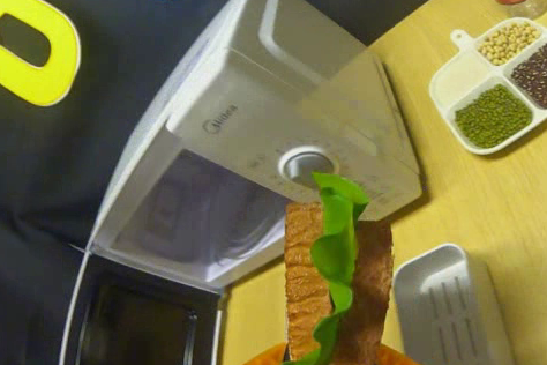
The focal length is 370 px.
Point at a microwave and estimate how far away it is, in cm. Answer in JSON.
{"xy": [271, 110], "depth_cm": 26.1}
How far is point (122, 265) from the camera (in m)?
0.50
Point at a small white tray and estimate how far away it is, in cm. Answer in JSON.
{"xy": [466, 77], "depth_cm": 36.6}
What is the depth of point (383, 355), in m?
0.12
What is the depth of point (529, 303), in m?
0.24
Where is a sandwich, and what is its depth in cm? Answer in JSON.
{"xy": [338, 245], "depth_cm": 11.1}
